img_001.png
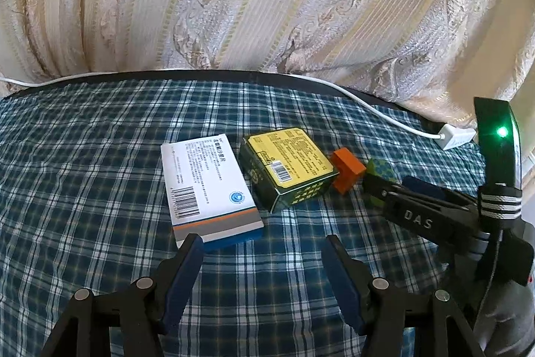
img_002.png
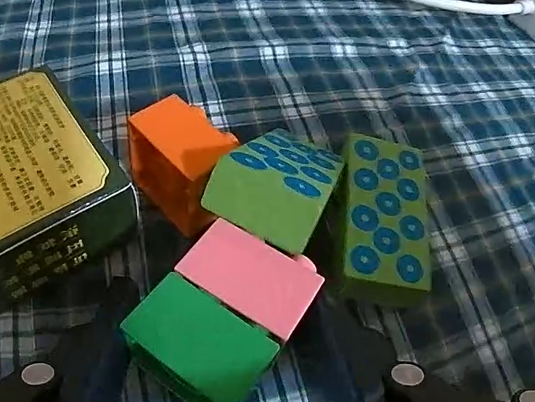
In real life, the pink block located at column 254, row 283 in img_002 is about 0.031 meters long.
